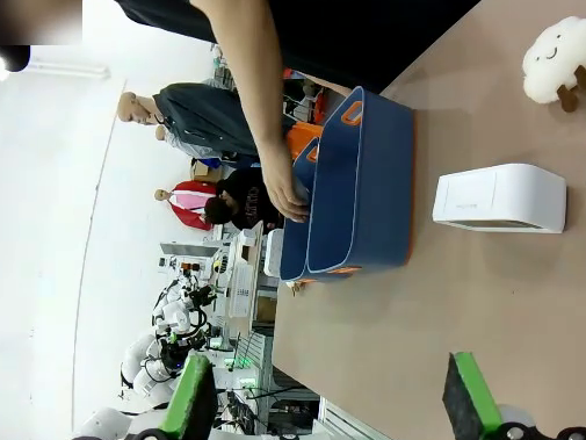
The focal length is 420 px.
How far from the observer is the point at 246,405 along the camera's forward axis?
2140mm

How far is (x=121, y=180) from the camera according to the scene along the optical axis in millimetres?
5363

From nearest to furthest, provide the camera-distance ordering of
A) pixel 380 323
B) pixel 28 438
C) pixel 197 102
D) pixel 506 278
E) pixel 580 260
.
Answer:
1. pixel 580 260
2. pixel 506 278
3. pixel 380 323
4. pixel 197 102
5. pixel 28 438

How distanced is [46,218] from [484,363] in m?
5.333

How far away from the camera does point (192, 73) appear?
5322mm

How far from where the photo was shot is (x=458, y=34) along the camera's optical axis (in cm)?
53.9

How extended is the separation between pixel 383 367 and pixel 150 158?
555.2 cm

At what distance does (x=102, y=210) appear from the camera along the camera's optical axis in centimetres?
519.2

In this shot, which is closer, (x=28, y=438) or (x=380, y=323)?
(x=380, y=323)

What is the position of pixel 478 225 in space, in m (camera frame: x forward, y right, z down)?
(0.405, 0.192, 0.004)

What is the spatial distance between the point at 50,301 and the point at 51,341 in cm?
49.7

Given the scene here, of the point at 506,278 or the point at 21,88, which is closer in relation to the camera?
the point at 506,278

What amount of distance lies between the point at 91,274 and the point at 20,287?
3.207 feet

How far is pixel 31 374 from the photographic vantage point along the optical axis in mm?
4178

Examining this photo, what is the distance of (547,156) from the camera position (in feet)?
1.167

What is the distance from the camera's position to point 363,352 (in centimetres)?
67.6

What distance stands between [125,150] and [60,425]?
146.03 inches

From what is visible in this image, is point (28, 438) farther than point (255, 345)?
Yes

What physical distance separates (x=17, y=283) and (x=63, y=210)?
1.077 metres

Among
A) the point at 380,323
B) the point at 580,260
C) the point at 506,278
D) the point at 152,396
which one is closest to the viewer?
the point at 580,260

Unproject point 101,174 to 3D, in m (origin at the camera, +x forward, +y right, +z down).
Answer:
(5.197, -2.555, -0.631)

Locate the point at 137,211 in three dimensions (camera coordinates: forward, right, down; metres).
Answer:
(5.432, -2.107, -0.131)

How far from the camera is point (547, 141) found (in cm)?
35.7
